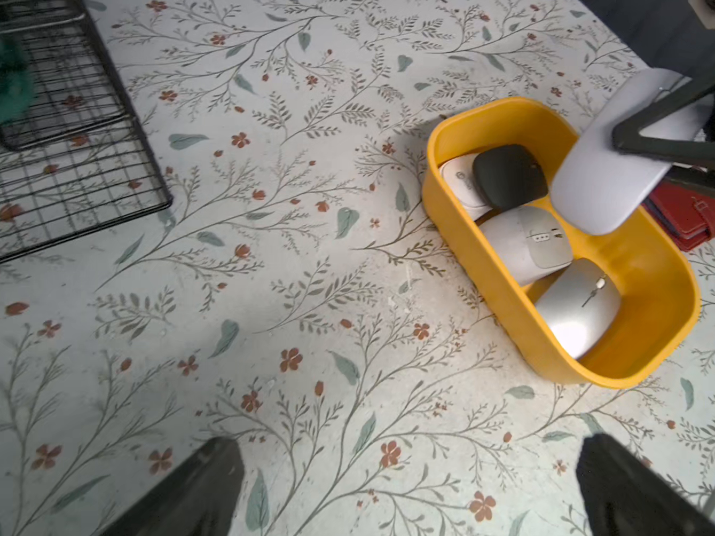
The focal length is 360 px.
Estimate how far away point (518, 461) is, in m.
0.271
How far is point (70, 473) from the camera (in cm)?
21.3
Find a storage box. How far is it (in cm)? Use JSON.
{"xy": [615, 376], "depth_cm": 26.2}
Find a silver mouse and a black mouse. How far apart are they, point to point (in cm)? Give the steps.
Silver mouse: at (578, 307), depth ~ 30.6 cm
Black mouse: at (509, 176), depth ~ 32.8 cm
Gap in the image plane ~ 12.0 cm
Depth gap = 32.8 - 30.6 = 2.2 cm
Total distance = sqrt(gap in the image plane**2 + depth gap**2) = sqrt(12.0**2 + 2.2**2) = 12.2 cm
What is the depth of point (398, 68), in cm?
43.3
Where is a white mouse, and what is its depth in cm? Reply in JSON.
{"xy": [531, 247], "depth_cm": 30.9}
